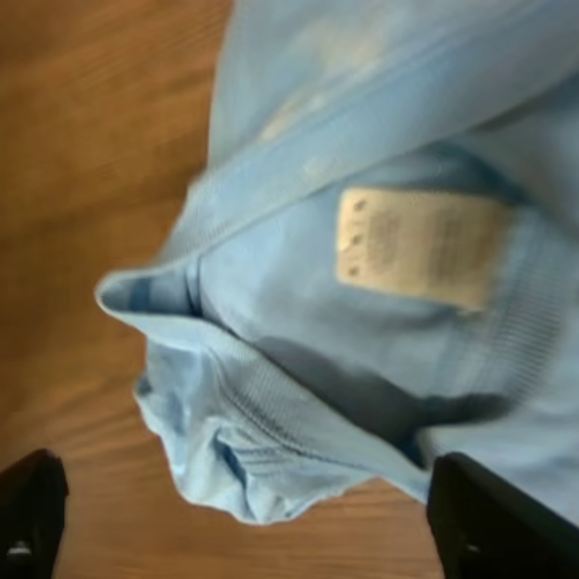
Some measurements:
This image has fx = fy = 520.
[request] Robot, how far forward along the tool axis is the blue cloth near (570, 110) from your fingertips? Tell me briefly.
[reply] 8.6 cm from the fingertips.
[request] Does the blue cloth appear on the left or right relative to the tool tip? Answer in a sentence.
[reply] It's right for the blue cloth.
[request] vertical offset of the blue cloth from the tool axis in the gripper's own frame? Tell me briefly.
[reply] 5.6 cm up in the wrist view.
